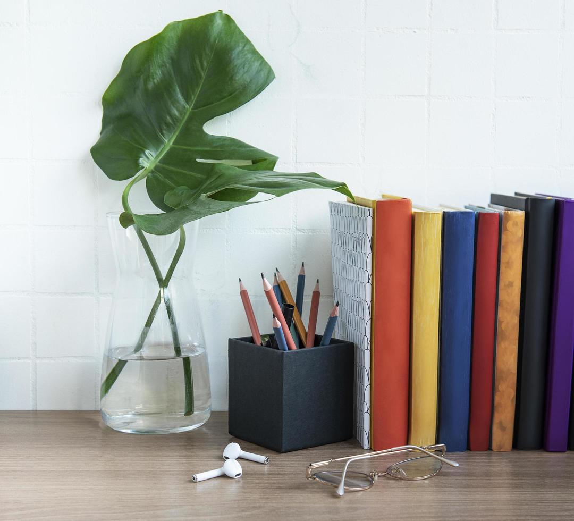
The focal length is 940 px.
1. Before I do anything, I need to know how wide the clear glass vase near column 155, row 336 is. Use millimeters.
To grasp the clear glass vase near column 155, row 336, the gripper must open about 90 mm.
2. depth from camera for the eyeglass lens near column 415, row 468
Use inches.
The eyeglass lens near column 415, row 468 has a depth from the camera of 32 in.
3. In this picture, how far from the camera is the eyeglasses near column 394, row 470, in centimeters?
Looking through the camera, the eyeglasses near column 394, row 470 is about 79 cm away.
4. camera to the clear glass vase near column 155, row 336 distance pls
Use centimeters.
From the lens, the clear glass vase near column 155, row 336 is about 89 cm away.
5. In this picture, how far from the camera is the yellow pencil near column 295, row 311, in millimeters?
The camera sees the yellow pencil near column 295, row 311 at a depth of 878 mm.
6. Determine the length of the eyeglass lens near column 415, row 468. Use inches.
The estimate for the length of the eyeglass lens near column 415, row 468 is 2 in.
